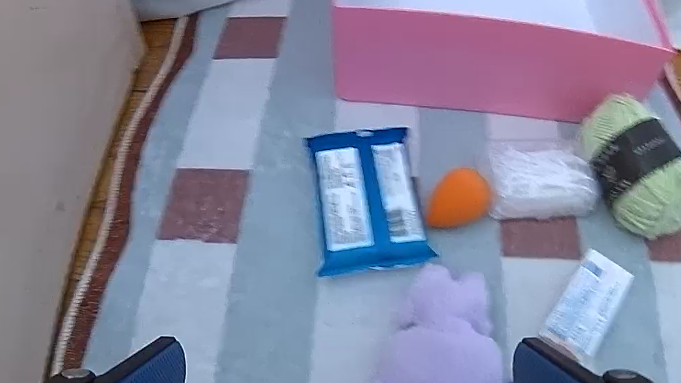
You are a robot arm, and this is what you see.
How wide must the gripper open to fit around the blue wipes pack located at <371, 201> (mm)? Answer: Roughly 75 mm.
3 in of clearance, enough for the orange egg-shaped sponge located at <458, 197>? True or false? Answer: True.
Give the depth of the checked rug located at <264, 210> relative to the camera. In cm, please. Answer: Roughly 38.5 cm.
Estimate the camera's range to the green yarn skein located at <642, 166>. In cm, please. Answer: Roughly 34.6 cm.
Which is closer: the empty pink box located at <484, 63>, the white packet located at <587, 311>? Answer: The white packet.
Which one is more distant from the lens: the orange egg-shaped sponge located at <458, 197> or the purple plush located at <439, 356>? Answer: The orange egg-shaped sponge.
